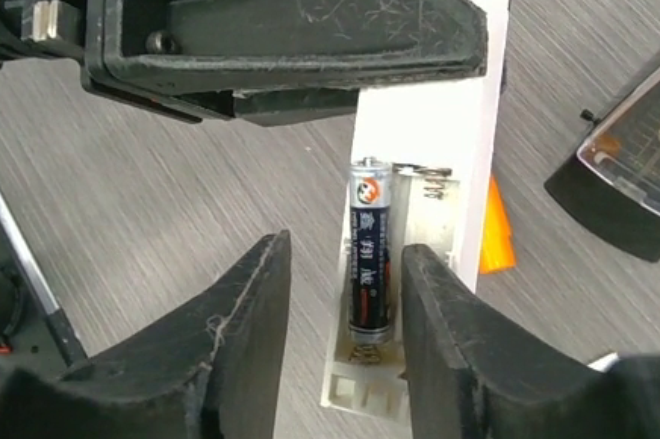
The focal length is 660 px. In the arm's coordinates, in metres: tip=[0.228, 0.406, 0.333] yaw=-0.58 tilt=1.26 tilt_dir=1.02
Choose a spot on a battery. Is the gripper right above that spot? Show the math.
Battery: at (373, 173)
Where the gripper would land: (342, 253)
Error right in the image ≈ 0.008 m
Error up in the image ≈ 0.016 m
Image right, in the arm's axes = (cos(yaw), sin(yaw)) = (cos(-0.58), sin(-0.58)) = (0.836, -0.548)
Image up, in the arm's axes = (-sin(yaw), cos(yaw)) = (0.548, 0.836)
Move = error right * image right + error up * image up = 0.008 * (0.836, -0.548) + 0.016 * (0.548, 0.836) = (0.015, 0.009) m
New position = tip + move = (0.228, 0.406) + (0.015, 0.009) = (0.243, 0.415) m
Length of the move = sqrt(0.015^2 + 0.009^2) = 0.017 m
Lined up (within 0.02 m)? 0.017 < 0.02, so yes
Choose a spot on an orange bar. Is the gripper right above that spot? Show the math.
Orange bar: at (497, 259)
Where the gripper would land: (342, 253)
Error right in the image ≈ 0.065 m
Error up in the image ≈ 0.072 m
Image right, in the arm's axes = (cos(yaw), sin(yaw)) = (cos(-0.58), sin(-0.58)) = (0.836, -0.548)
Image up, in the arm's axes = (-sin(yaw), cos(yaw)) = (0.548, 0.836)
Move = error right * image right + error up * image up = 0.065 * (0.836, -0.548) + 0.072 * (0.548, 0.836) = (0.094, 0.025) m
New position = tip + move = (0.228, 0.406) + (0.094, 0.025) = (0.322, 0.431) m
Length of the move = sqrt(0.094^2 + 0.025^2) = 0.097 m
Lined up (within 0.02 m)? 0.097 >= 0.02, so no
